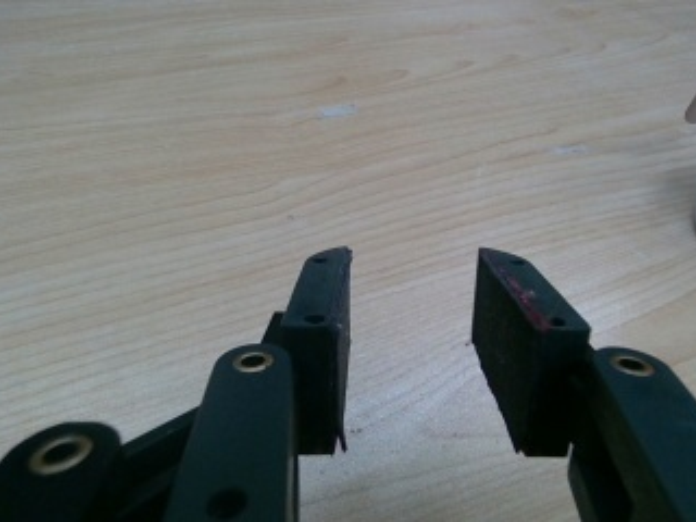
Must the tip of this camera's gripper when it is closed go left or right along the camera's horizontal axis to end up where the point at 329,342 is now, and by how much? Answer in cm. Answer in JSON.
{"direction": "left", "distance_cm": 1.7}

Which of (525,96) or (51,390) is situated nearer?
(51,390)

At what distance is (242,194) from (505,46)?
0.791 ft

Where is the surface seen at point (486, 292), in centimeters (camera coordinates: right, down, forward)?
(2.8, 0.6, 9.5)

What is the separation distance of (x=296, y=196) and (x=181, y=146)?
7.1 centimetres

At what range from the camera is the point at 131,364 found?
5.90 inches

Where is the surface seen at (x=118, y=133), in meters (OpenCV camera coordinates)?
(-0.116, -0.065, 0.244)

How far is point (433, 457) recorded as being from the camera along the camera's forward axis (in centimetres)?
12.9

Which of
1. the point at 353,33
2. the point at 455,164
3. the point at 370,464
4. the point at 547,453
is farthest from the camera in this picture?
the point at 353,33

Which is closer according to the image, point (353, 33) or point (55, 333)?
point (55, 333)

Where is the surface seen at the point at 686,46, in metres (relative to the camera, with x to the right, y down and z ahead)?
(0.260, -0.165, 0.349)

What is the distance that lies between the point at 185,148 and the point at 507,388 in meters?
0.20

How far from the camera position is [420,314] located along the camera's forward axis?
6.48 inches

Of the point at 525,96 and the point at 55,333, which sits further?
the point at 525,96

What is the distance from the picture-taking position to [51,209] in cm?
20.2

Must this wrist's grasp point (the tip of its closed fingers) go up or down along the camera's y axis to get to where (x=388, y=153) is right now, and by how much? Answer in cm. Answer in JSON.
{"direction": "up", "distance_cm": 6.1}

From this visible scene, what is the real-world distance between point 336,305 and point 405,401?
0.07 metres

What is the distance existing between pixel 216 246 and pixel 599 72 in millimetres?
280

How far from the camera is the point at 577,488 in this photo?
0.07m

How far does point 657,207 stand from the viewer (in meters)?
0.21

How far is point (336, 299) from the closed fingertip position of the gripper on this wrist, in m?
0.04

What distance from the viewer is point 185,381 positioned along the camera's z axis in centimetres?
14.6

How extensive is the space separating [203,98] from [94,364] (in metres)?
0.17

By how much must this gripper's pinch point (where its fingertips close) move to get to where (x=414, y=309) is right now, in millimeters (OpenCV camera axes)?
(9, 10, 53)

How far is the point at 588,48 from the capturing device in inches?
13.36

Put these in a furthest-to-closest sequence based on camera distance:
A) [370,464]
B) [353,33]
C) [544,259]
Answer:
1. [353,33]
2. [544,259]
3. [370,464]

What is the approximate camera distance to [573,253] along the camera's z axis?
186 millimetres
